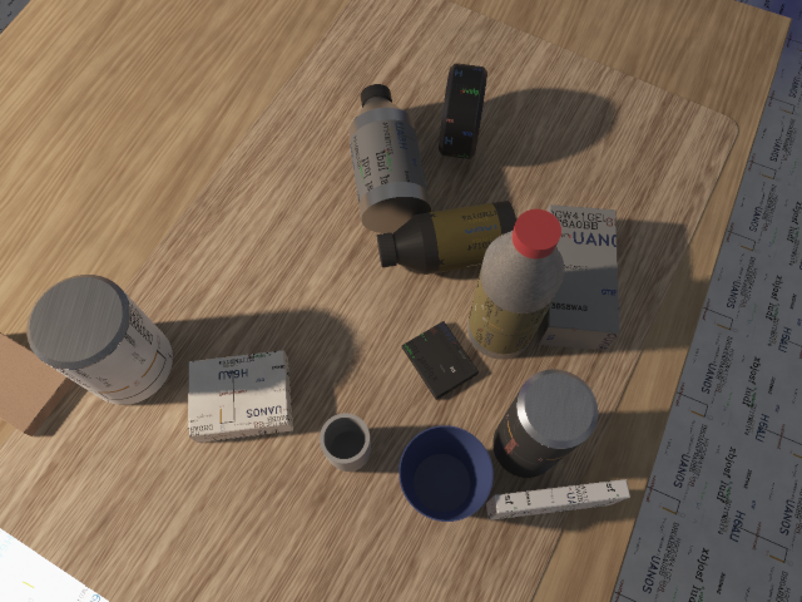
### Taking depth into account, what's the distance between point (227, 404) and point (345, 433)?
0.099 meters

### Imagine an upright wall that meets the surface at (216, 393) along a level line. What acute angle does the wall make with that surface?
90°

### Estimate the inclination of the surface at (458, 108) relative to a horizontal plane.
35°

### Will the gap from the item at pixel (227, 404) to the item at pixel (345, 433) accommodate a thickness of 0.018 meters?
yes

